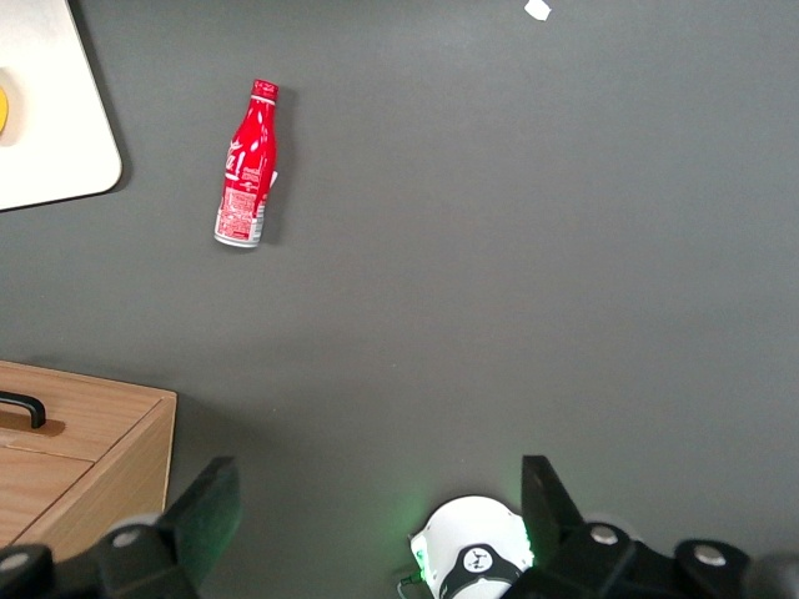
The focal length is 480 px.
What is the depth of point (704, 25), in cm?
57.8
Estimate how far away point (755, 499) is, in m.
0.785
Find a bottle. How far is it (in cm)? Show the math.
Location: (251, 174)
Edge pixels: (237, 246), (265, 81)
Apparent span = sqrt((265 - 237)**2 + (246 - 81)**2) = 167 px
True span ~ 19.4 cm
Distance = focal length * true span / apparent span = 480 * 19.4 / 167 = 55.8 cm
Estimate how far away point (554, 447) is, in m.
0.734
